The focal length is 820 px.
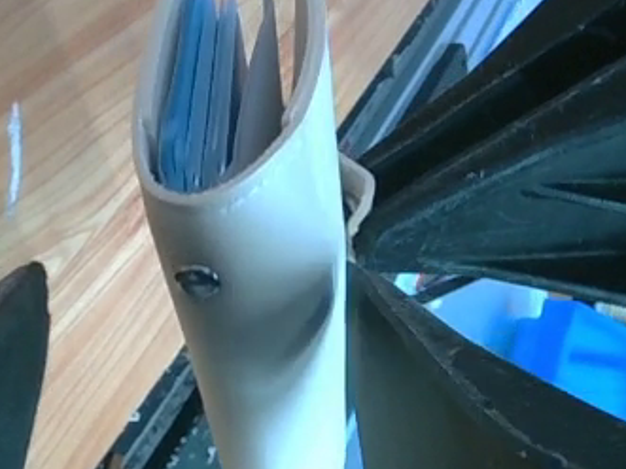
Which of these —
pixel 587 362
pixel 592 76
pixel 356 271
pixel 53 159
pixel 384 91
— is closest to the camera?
pixel 356 271

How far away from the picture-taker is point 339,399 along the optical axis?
0.161m

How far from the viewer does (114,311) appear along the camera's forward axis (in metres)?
0.276

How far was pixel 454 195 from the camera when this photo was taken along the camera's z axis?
0.536 ft

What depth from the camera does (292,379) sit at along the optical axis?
0.465 ft

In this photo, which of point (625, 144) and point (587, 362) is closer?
point (625, 144)

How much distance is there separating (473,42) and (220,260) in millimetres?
557

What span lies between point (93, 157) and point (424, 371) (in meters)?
0.182

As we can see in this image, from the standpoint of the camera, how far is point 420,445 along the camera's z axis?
101 mm

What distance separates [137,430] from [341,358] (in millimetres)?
175

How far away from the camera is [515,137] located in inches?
6.49

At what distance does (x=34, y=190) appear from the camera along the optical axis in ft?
0.770

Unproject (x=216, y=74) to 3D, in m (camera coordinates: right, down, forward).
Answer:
(-0.015, -0.024, 0.121)

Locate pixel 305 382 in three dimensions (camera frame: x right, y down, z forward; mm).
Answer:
(-2, 26, 145)

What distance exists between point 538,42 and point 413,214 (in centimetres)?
4.7

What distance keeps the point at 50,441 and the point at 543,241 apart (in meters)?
0.162

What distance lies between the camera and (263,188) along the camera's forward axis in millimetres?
110

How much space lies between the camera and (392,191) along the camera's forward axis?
0.176 meters

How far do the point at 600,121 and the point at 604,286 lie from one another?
45 mm

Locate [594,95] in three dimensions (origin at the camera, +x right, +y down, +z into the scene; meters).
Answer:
(0.053, -0.027, 0.163)

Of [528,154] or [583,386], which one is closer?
[528,154]

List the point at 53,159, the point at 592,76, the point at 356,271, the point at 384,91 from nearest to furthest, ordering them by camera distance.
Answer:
the point at 356,271, the point at 592,76, the point at 53,159, the point at 384,91
